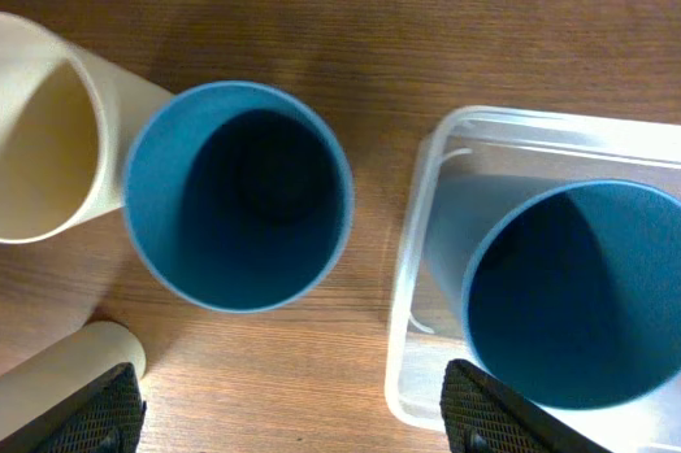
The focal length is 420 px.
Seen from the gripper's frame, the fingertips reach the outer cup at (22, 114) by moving one hundred forty-eight millimetres to the left, thirty-one millimetres up and one hundred sixty-two millimetres forward.
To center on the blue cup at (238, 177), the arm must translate left.
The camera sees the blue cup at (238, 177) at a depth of three hundred twenty-four millimetres.
